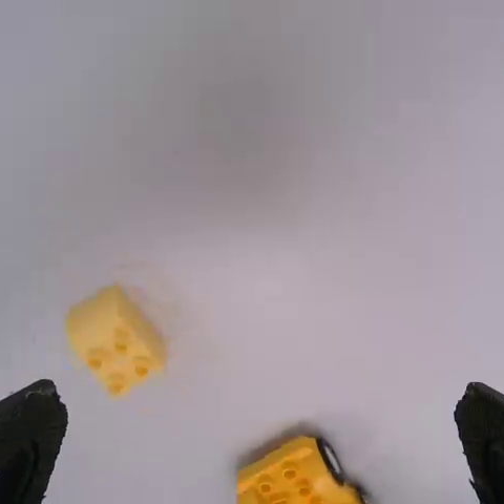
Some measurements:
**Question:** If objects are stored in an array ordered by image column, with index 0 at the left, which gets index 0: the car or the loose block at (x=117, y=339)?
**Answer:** The loose block

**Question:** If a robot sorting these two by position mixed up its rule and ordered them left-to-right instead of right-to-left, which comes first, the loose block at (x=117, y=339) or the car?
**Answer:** The loose block

